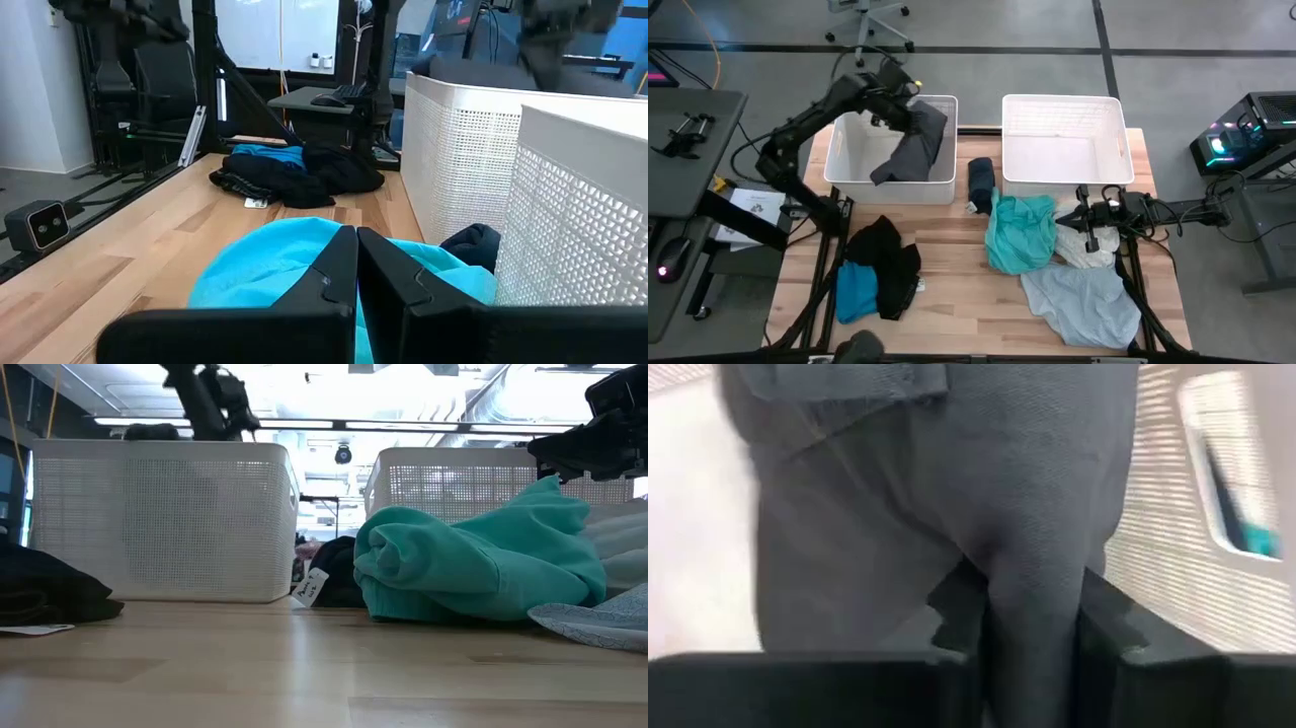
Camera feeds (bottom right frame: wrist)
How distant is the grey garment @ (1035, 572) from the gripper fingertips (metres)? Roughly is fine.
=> 0.03 meters
